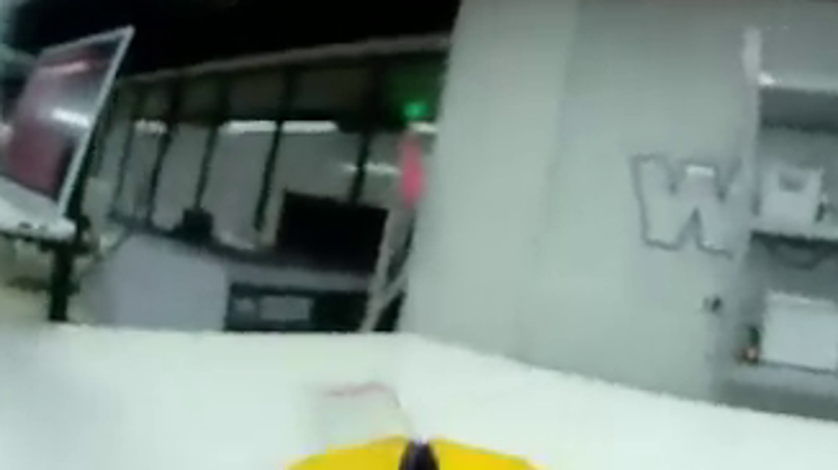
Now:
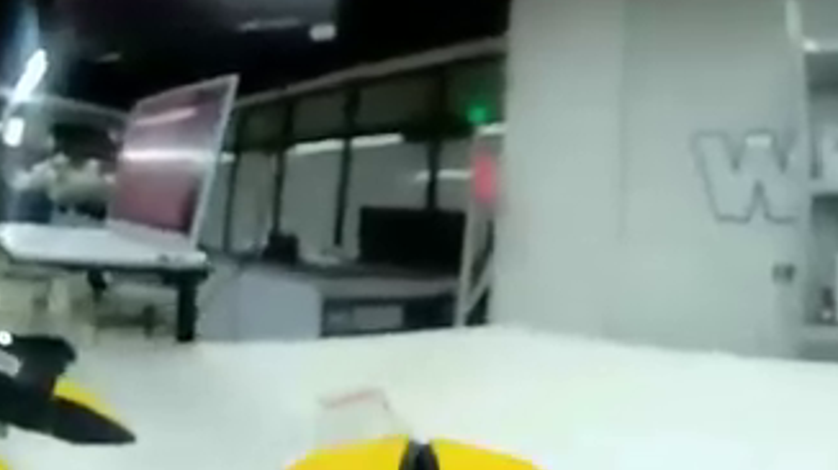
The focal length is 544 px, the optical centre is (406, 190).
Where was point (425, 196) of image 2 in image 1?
[350, 188]
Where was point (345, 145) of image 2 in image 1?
[278, 127]
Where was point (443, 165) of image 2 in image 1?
[372, 159]
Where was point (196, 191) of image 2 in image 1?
[71, 153]
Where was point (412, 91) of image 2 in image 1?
[351, 80]
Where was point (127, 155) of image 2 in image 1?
[21, 107]
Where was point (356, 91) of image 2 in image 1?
[295, 73]
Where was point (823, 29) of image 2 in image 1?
[782, 66]
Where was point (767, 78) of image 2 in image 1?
[717, 108]
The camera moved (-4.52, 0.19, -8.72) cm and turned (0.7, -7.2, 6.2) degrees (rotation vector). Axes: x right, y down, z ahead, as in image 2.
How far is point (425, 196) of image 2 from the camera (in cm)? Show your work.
Match in image 1: (350, 188)
Lens distortion: small
Without the rotation = (350, 188) rotated by (-0.7, 7.2, -6.2) degrees = (419, 197)
Parallax in x = 419 − 425 = -6 px, too small to triangulate
Depth by eye ≈ 412.7 cm
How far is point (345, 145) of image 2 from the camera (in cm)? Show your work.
Match in image 1: (278, 127)
Lens distortion: small
Without the rotation = (278, 127) rotated by (-0.7, 7.2, -6.2) degrees = (343, 145)
Parallax in x = 343 − 345 = -2 px, too small to triangulate
Depth by eye ≈ 465.8 cm
